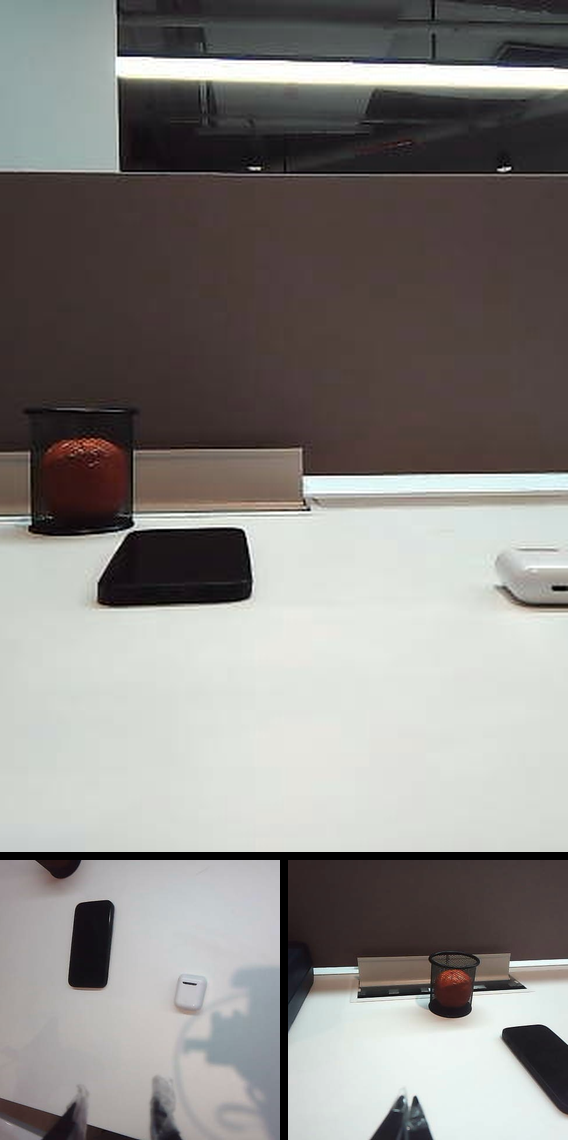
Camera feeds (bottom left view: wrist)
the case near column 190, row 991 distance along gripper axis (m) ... 0.287
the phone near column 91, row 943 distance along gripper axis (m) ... 0.408
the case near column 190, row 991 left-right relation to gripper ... right
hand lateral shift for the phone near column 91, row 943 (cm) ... left 9.5
